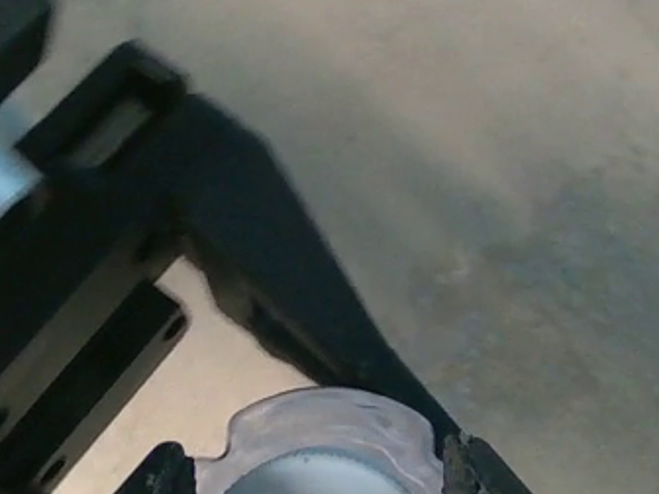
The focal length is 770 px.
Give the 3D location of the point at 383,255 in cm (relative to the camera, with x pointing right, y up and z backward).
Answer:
(2.4, -0.4, -34.5)

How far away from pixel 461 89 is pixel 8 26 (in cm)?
32.2

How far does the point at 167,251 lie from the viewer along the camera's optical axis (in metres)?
0.150

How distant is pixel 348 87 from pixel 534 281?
13.5 centimetres

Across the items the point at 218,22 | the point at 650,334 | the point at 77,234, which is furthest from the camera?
the point at 218,22

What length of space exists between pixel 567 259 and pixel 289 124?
0.147 metres

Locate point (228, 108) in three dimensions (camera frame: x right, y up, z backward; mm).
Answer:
(-52, 71, -389)

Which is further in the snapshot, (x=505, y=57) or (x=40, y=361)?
(x=505, y=57)

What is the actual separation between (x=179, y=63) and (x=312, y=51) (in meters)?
0.072

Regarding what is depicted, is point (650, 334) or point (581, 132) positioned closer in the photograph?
point (650, 334)

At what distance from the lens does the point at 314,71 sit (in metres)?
0.393

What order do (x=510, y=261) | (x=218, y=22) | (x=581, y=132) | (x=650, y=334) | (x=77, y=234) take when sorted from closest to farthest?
(x=77, y=234), (x=650, y=334), (x=510, y=261), (x=581, y=132), (x=218, y=22)

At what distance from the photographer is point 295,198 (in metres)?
0.135

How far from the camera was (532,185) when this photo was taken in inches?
13.84

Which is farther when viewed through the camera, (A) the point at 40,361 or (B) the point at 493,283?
(B) the point at 493,283

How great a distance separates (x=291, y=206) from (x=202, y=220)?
16mm

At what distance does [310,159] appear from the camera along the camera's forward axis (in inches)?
14.62

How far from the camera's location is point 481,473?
82 mm

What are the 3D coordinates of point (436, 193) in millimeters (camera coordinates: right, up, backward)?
(49, 25, -356)

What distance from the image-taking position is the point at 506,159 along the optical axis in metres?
0.359

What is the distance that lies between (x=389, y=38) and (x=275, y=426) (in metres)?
0.317

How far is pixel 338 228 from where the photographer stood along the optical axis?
35.3 centimetres

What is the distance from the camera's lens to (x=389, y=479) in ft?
0.293
